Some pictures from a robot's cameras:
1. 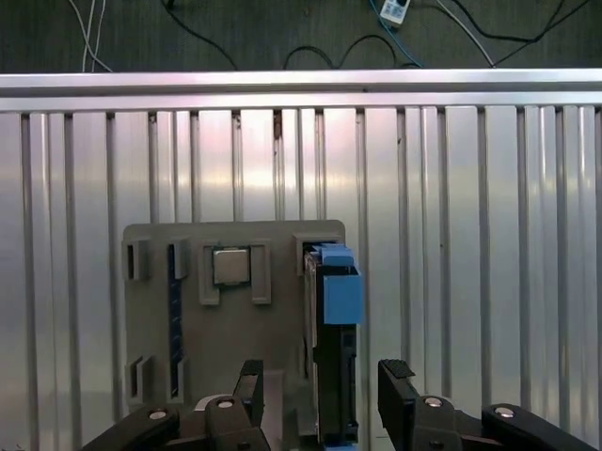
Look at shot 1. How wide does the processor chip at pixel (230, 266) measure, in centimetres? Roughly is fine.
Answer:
Probably around 3 cm.
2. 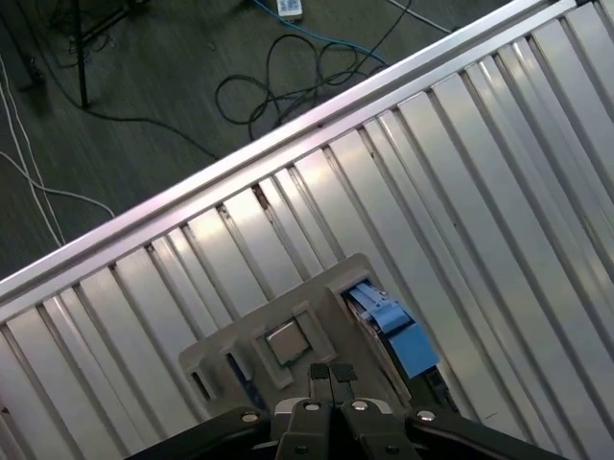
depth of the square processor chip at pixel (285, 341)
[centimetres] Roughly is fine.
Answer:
About 36 cm.
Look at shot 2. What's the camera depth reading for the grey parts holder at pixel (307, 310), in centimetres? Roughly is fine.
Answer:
It's 36 cm away.
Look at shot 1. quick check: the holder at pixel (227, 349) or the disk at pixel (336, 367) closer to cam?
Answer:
The closer one is the disk.
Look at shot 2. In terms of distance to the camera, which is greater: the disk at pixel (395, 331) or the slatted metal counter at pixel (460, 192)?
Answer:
Looks like the slatted metal counter.
